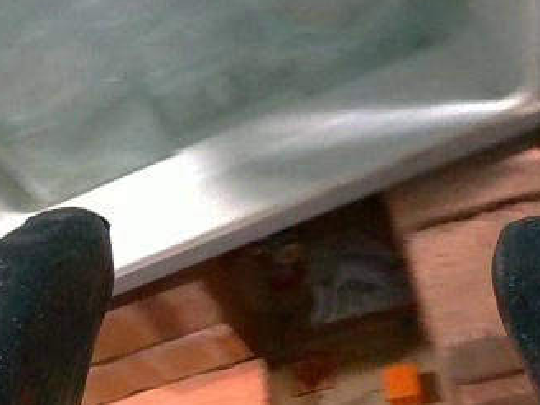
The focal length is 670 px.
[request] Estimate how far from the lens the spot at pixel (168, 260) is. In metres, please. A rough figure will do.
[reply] 0.46 m
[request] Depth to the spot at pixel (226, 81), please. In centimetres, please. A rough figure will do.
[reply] 48 cm
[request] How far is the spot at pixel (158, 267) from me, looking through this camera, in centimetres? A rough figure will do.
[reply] 46 cm
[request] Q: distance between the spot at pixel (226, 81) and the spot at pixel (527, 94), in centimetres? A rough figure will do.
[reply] 20 cm
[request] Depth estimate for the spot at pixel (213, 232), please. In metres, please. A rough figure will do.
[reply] 0.45 m
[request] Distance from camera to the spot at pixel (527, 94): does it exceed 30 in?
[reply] no
